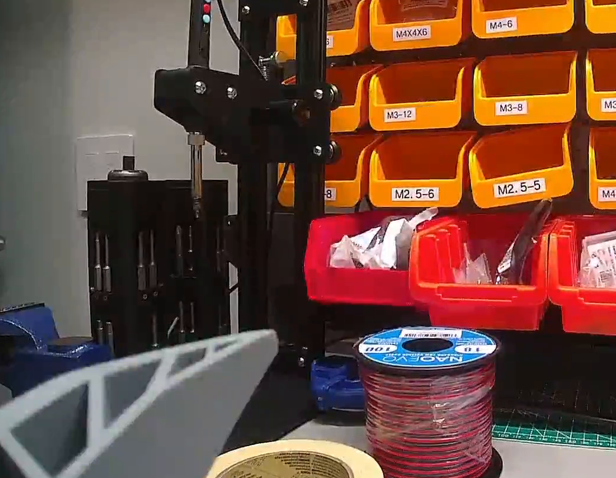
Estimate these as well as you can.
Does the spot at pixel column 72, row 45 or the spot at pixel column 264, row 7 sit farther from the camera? the spot at pixel column 72, row 45
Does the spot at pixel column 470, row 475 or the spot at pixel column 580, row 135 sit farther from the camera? the spot at pixel column 580, row 135
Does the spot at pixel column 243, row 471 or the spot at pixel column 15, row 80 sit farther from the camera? the spot at pixel column 15, row 80
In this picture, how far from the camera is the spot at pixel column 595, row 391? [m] 0.469 m
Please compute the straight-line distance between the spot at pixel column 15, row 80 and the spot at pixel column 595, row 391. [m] 1.062 m
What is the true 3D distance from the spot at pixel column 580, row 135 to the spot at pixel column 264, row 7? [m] 0.315 m
